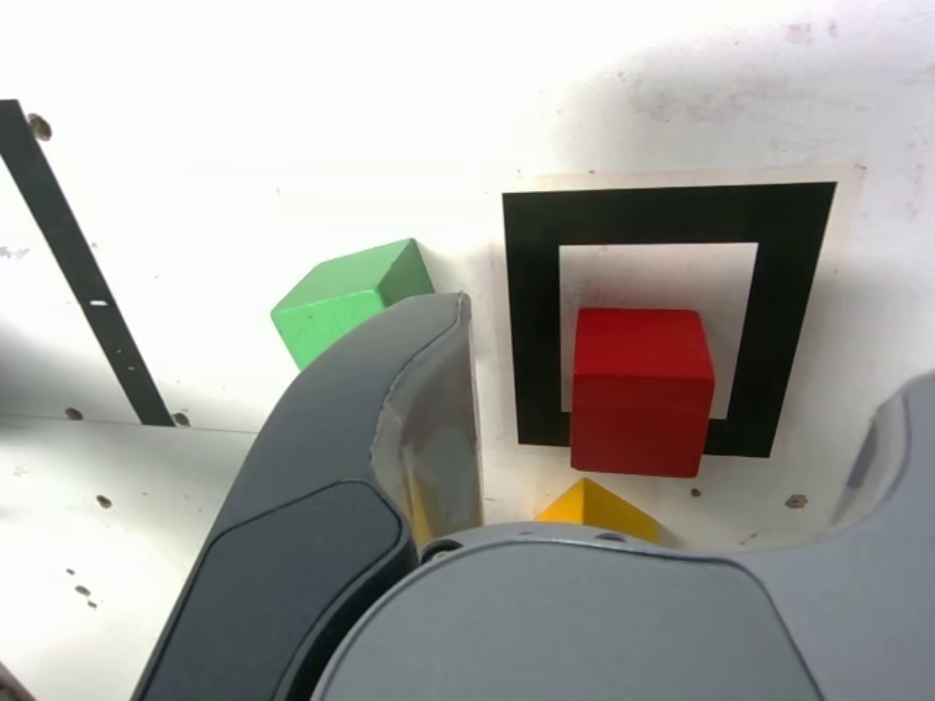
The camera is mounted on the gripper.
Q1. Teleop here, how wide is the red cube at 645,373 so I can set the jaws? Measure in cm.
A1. Probably around 3.9 centimetres.

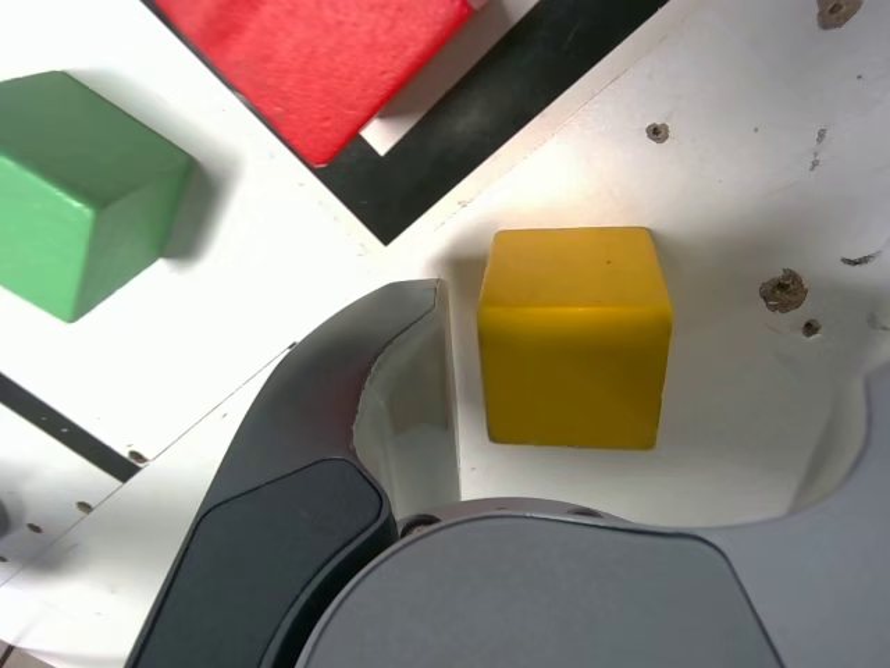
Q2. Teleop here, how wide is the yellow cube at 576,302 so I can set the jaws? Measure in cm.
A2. Probably around 3.9 centimetres.

